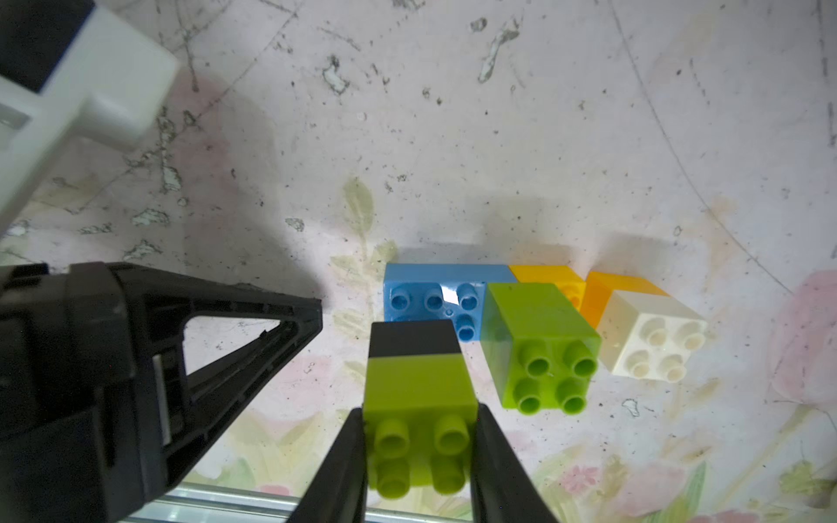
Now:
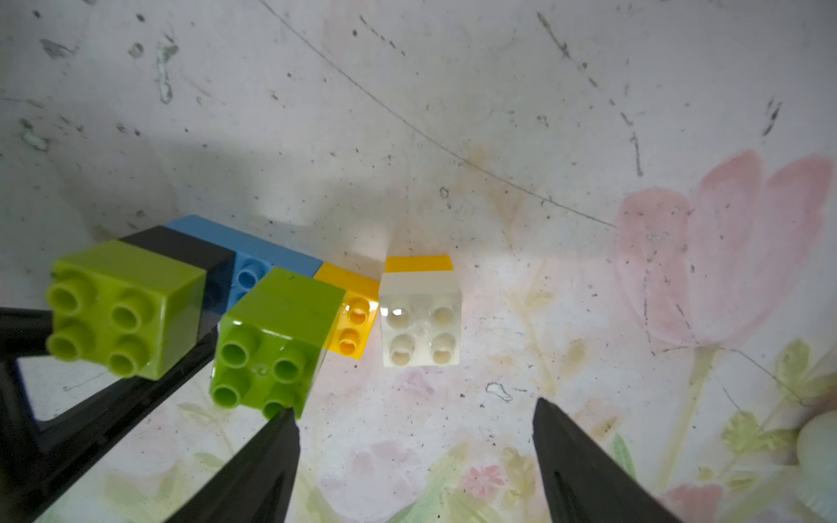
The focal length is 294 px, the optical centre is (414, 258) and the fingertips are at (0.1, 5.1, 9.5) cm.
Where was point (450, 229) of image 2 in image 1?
[666, 263]
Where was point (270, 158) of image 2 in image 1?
[549, 161]
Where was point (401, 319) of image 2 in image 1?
[658, 338]
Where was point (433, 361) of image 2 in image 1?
[664, 377]
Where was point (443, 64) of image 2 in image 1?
[735, 122]
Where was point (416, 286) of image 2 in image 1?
[685, 314]
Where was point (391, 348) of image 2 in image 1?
[630, 360]
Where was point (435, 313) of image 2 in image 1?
[687, 340]
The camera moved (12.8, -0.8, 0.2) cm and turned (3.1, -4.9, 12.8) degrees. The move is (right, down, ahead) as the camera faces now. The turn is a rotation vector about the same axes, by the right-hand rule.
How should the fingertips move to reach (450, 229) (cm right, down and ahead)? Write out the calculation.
Match in image 1: (666, 263)
Lens distortion: small
Without the rotation = (666, 263) rotated by (-3.1, 4.9, -12.8) degrees = (708, 216)
Disparity in x = 708 − 450 = 258 px
Pixels from centre = 708 − 414 = 294 px
Depth = (focal length × move right − pixels from centre × move ahead) / disparity = (294 × 12.8 − 294 × 0.2) / 258 = (3763.2 − 58.8) / 258 = 3704.4 / 258 = 14.4 cm
Right of the camera = (x − centre x) × depth / focal length = (450 − 414) × 14.4 / 294 = 1.8 cm
Down from the camera = (y − centre y) × depth / focal length = (229 − 258) × 14.4 / 294 = -1.4 cm
From the fingertips = (right, down, depth) − fingertips = (1.8, -1.4, 14.4) − (0.1, 5.1, 9.5) = (1.7, -6.5, 4.9) cm
Would the fingertips close on that exact spot? no
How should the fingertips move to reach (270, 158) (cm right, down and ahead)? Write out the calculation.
Match in image 1: (549, 161)
Lens distortion: small
Without the rotation = (549, 161) rotated by (-3.1, 4.9, -12.8) degrees = (553, 144)
Disparity in x = 553 − 270 = 283 px
Pixels from centre = 553 − 414 = 139 px
Depth = (focal length × move right − pixels from centre × move ahead) / disparity = (294 × 12.8 − 139 × 0.2) / 283 = (3763.2 − 27.8) / 283 = 3735.4 / 283 = 13.2 cm
Right of the camera ≈ -6.4 cm
Down from the camera ≈ -4.2 cm
From the fingertips = (right, down, depth) − fingertips = (-6.4, -4.2, 13.2) − (0.1, 5.1, 9.5) = (-6.5, -9.3, 3.7) cm
Would the fingertips close on that exact spot? no
